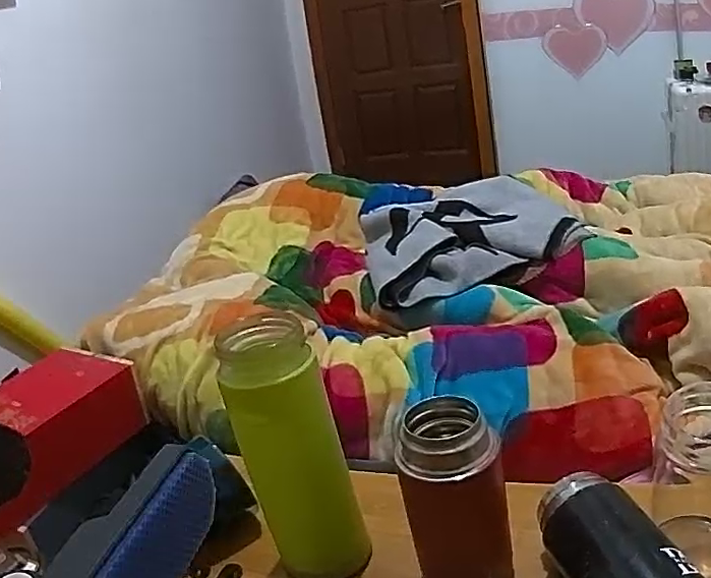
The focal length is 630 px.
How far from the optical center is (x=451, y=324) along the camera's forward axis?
0.837 metres

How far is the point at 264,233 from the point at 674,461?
0.999 m

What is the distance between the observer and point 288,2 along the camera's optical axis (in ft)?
9.470

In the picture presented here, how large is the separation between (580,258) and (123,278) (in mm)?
1512

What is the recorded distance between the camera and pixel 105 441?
2.429ft

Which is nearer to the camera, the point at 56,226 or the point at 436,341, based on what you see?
the point at 436,341

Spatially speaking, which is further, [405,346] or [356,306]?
[356,306]

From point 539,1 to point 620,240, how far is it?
58.21 inches

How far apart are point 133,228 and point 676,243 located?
1638 millimetres

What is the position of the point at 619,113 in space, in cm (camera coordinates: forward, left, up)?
(205.1, -93.0, 63.5)

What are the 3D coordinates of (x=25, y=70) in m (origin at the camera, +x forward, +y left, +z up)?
(1.517, 0.946, 0.588)

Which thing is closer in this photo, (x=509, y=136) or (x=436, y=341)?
(x=436, y=341)

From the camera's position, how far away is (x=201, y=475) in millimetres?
117

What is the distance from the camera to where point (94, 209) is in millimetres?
1808

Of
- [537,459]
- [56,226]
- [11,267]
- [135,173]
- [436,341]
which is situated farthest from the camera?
[135,173]

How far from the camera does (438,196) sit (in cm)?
112.7

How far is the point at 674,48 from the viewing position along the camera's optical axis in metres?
1.872

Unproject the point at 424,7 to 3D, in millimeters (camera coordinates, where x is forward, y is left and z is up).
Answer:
(2713, -284, 1304)

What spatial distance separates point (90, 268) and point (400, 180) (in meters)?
1.742

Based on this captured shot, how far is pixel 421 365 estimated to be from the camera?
0.706 m

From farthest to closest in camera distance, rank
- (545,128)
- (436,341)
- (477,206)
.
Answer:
(545,128)
(477,206)
(436,341)

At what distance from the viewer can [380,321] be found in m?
0.983

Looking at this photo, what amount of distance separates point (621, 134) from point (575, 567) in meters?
2.066
